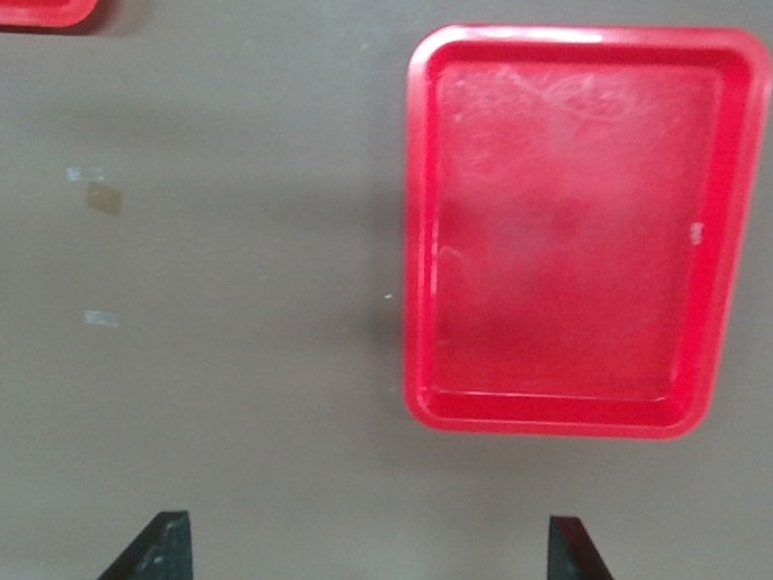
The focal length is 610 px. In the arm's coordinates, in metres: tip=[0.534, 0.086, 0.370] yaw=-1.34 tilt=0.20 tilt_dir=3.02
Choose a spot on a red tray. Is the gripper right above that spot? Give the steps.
Red tray: pixel (585, 159)
Spot straight below the gripper: (426, 254)
Offset right in the image ≈ 0.127 m
Offset up in the image ≈ 0.074 m
Image right, in the arm's axes = (cos(yaw), sin(yaw)) = (cos(-1.34), sin(-1.34)) = (0.229, -0.973)
Image up, in the arm's axes = (-sin(yaw), cos(yaw)) = (0.973, 0.229)
Move = offset right * image right + offset up * image up = 0.127 * (0.229, -0.973) + 0.074 * (0.973, 0.229) = (0.101, -0.107) m
Goal = tip + move = (0.534, 0.086) + (0.101, -0.107) = (0.635, -0.021) m
Length of the move = sqrt(0.101^2 + (-0.107)^2) = 0.147 m
Lined up (within 0.02 m)? 0.147 >= 0.02, so no
